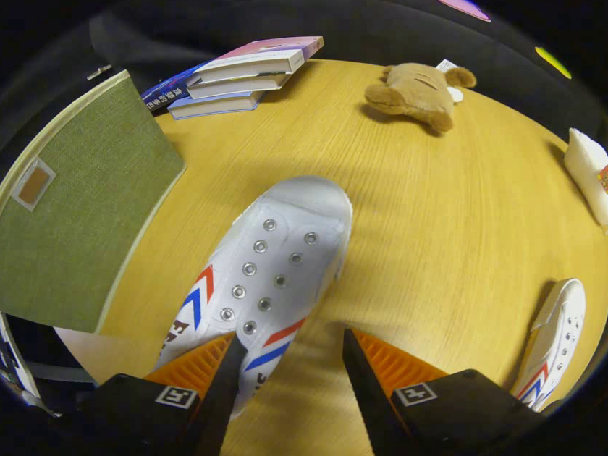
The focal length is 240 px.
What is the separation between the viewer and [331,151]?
0.859ft

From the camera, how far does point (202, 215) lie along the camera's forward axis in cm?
23.6

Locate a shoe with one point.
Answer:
(263,276)

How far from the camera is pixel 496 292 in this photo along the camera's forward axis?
0.153m

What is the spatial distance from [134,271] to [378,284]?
24.9 cm

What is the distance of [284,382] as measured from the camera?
0.142m

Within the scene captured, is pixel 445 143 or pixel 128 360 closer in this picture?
pixel 128 360

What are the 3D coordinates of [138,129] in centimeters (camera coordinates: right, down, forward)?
(-16.7, -12.1, 18.0)

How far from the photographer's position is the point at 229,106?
1.046 feet

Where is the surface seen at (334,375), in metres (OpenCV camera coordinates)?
(0.023, 0.123, 0.142)

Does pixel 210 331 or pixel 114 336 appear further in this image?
pixel 114 336

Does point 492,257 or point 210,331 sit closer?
point 210,331

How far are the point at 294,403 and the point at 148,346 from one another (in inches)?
5.90

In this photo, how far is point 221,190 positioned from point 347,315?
196mm

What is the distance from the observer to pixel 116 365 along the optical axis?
0.495 feet

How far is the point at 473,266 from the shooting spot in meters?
0.170

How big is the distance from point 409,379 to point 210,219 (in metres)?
0.228

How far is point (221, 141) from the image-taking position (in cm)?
30.1
